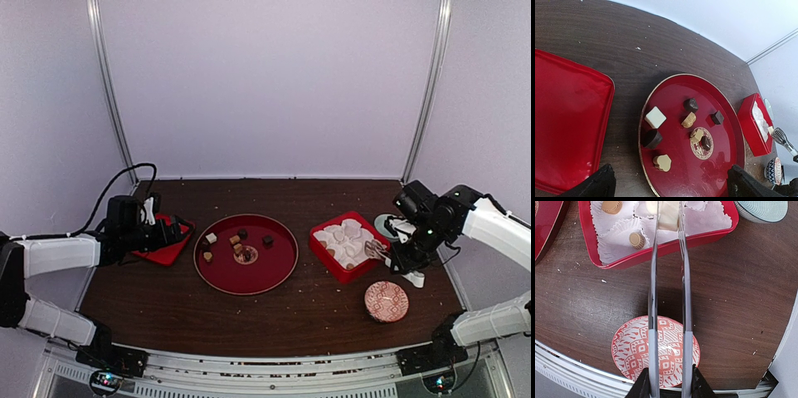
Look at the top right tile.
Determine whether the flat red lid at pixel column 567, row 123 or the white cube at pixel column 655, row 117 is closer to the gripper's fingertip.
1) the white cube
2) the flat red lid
1) the white cube
